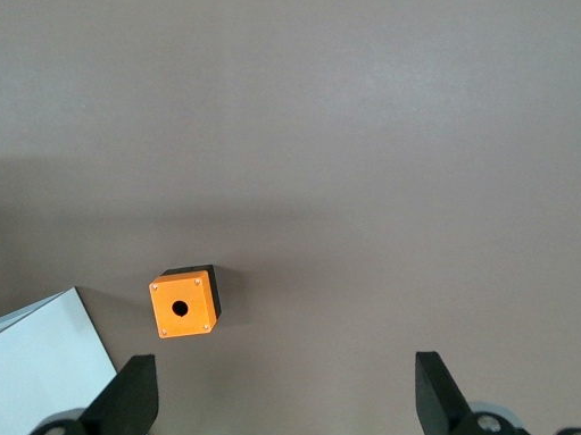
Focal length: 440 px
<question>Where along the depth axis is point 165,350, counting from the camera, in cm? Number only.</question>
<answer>67.8</answer>
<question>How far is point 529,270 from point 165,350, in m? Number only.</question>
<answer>0.546</answer>
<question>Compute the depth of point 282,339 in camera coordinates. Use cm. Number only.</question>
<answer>66.0</answer>
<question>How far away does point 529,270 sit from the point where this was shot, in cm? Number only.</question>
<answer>61.0</answer>
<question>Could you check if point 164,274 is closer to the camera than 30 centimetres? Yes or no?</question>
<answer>no</answer>
